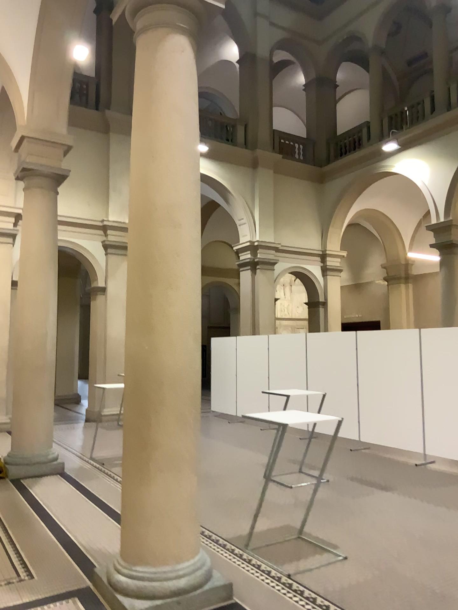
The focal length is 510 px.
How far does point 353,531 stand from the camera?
4480 mm

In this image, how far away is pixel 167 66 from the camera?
3.56 meters

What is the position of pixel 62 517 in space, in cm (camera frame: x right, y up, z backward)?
(-160, -211, -489)

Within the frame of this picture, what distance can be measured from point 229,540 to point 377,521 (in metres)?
1.42

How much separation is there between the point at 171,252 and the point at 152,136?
33.4 inches

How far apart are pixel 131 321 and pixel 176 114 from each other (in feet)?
4.83

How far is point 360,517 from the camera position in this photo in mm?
4824

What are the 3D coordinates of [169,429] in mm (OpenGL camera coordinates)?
(-383, -854, -3311)

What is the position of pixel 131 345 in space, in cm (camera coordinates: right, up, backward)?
(-66, -32, -345)

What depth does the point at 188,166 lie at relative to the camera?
11.5ft

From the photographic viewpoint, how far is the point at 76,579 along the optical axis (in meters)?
3.62

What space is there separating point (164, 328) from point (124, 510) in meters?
1.23

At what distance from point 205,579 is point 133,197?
2585 millimetres

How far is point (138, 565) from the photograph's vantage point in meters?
3.29

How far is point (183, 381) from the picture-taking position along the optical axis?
3365mm

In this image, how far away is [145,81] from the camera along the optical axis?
12.0 feet

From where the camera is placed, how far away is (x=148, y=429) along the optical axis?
332cm
